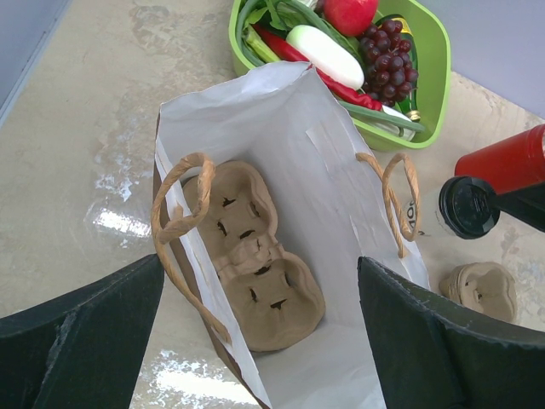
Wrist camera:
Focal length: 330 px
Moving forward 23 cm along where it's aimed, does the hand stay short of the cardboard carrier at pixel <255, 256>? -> no
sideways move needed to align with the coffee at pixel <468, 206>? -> 26.4 cm to the right
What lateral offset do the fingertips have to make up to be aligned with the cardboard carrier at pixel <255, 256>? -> 1.4 cm to the left
